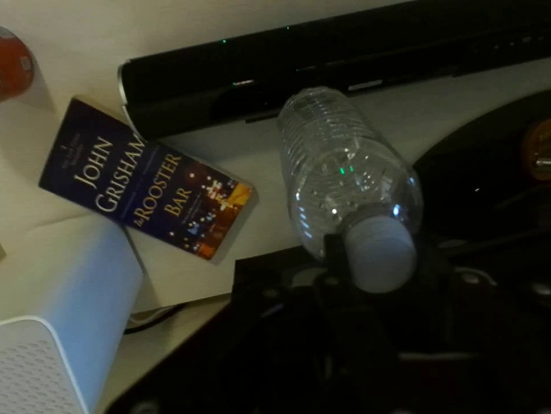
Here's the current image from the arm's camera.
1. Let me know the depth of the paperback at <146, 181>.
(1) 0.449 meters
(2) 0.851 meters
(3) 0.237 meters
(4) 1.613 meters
(1) 0.449 meters
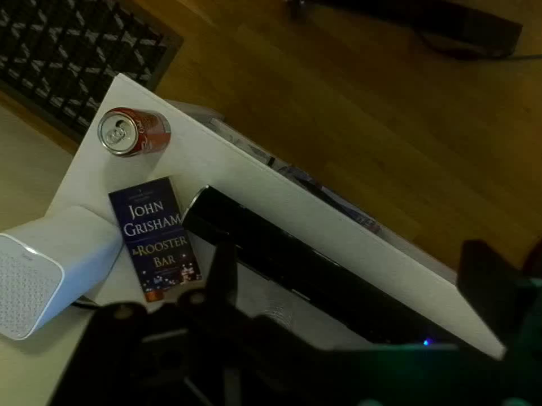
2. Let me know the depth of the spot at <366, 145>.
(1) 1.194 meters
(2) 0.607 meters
(1) 1.194 meters
